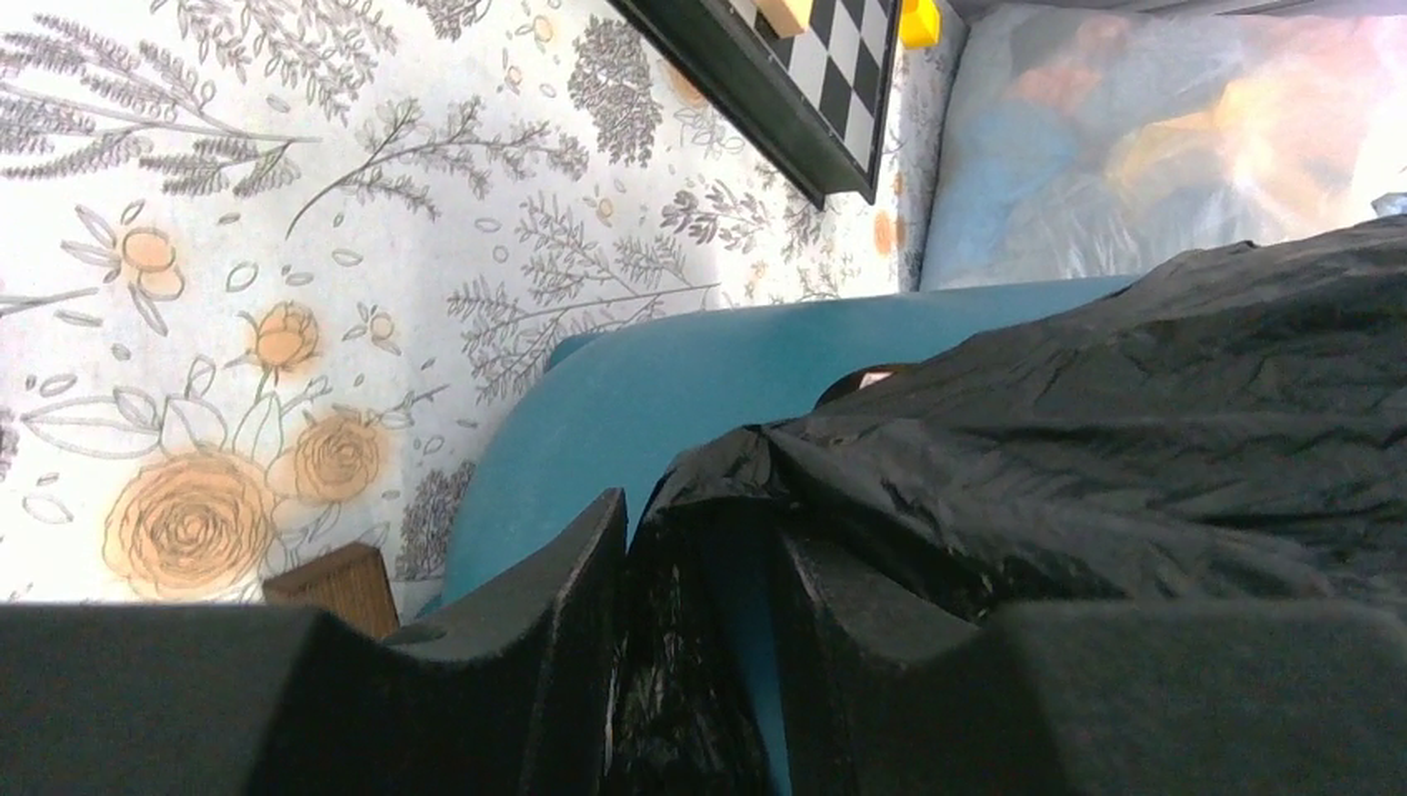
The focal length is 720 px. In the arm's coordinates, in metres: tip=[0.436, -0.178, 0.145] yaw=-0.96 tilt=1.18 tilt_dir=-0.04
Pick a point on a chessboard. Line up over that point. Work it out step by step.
Chessboard: pixel (798, 87)
Going straight down, the gripper lands at: (696, 495)
Error right in the picture ~ 0.213 m
Error up in the picture ~ 0.174 m
Picture right, in the arm's axes = (cos(yaw), sin(yaw)) = (cos(-0.96), sin(-0.96)) = (0.574, -0.819)
Picture up, in the arm's axes = (-sin(yaw), cos(yaw)) = (0.819, 0.574)
Move = error right * picture right + error up * picture up = 0.213 * (0.574, -0.819) + 0.174 * (0.819, 0.574) = (0.265, -0.075) m
New position = tip + move = (0.436, -0.178) + (0.265, -0.075) = (0.701, -0.253) m
Distance to move = sqrt(0.265**2 + (-0.075)**2) = 0.275 m
Already lined up (within 0.02 m)? 0.275 >= 0.02, so no
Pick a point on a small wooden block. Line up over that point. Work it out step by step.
Small wooden block: pixel (339, 584)
Going straight down, the gripper lands at: (696, 495)
Error right in the picture ~ -0.013 m
Error up in the picture ~ -0.036 m
Picture right, in the arm's axes = (cos(yaw), sin(yaw)) = (cos(-0.96), sin(-0.96)) = (0.574, -0.819)
Picture up, in the arm's axes = (-sin(yaw), cos(yaw)) = (0.819, 0.574)
Move = error right * picture right + error up * picture up = -0.013 * (0.574, -0.819) + (-0.036) * (0.819, 0.574) = (-0.037, -0.010) m
New position = tip + move = (0.436, -0.178) + (-0.037, -0.010) = (0.399, -0.188) m
Distance to move = sqrt((-0.037)**2 + (-0.010)**2) = 0.038 m
Already lined up (within 0.02 m)? 0.038 >= 0.02, so no
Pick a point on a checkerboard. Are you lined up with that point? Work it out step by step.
Checkerboard: pixel (833, 57)
Going straight down, the gripper lands at: (696, 495)
Error right in the picture ~ 0.250 m
Error up in the picture ~ 0.202 m
Picture right, in the arm's axes = (cos(yaw), sin(yaw)) = (cos(-0.96), sin(-0.96)) = (0.574, -0.819)
Picture up, in the arm's axes = (-sin(yaw), cos(yaw)) = (0.819, 0.574)
Move = error right * picture right + error up * picture up = 0.250 * (0.574, -0.819) + 0.202 * (0.819, 0.574) = (0.309, -0.089) m
New position = tip + move = (0.436, -0.178) + (0.309, -0.089) = (0.745, -0.267) m
Distance to move = sqrt(0.309**2 + (-0.089)**2) = 0.322 m
Lined up (within 0.02 m)? 0.322 >= 0.02, so no
